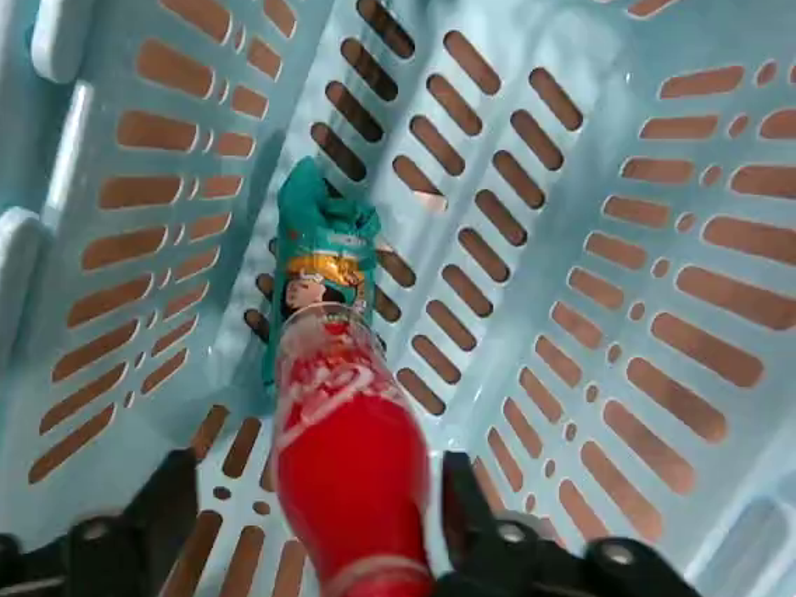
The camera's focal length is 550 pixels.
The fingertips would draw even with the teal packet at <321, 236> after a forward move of 10 centimetres.
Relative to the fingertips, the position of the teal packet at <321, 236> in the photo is higher.
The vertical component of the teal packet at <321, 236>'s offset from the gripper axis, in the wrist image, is 7 centimetres up.
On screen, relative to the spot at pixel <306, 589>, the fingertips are higher.
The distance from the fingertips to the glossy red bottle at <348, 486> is 3 centimetres.
